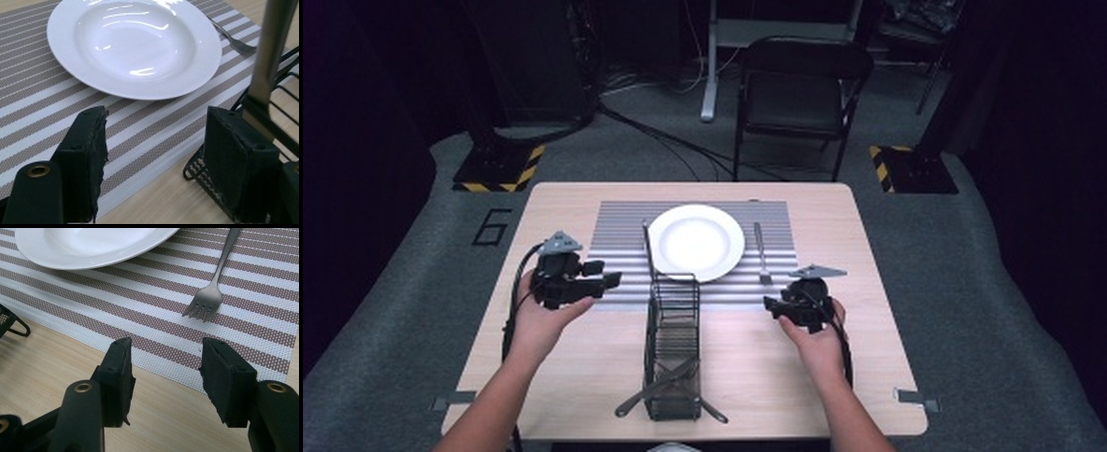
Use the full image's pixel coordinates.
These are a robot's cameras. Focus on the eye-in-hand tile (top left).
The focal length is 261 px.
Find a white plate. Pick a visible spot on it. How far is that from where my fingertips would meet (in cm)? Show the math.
Where the fingertips would meet: at (157, 132), depth ≈ 11.4 cm
White plate: at (133, 37), depth ≈ 34.8 cm
Ahead = object depth - fingertip depth = 34.8 - 11.4 = 23.4 cm
Right of the fingertips ≈ -1.2 cm
Down from the fingertips ≈ -11.1 cm
Straight-line distance = sqrt(ahead^2 + right^2 + down^2) = sqrt(23.4^2 + (-1.2)^2 + (-11.1)^2) = 25.9 cm
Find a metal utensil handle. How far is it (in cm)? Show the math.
Location: (274, 37)
Edges: (261, 30), (286, 38)
Size in pixels = sqrt((286 - 261)^2 + (38 - 30)^2) = 26 px
Physical size ≈ 1.1 cm
Depth = focal length * physical size / size in pixels = 261 * 1.1 / 26 = 11.0 cm
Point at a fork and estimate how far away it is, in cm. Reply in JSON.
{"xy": [233, 40], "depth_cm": 38.5}
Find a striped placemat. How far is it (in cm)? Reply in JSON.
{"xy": [1, 97], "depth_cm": 27.6}
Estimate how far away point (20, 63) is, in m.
0.306
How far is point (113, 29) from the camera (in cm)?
35.0
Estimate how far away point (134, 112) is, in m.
0.290
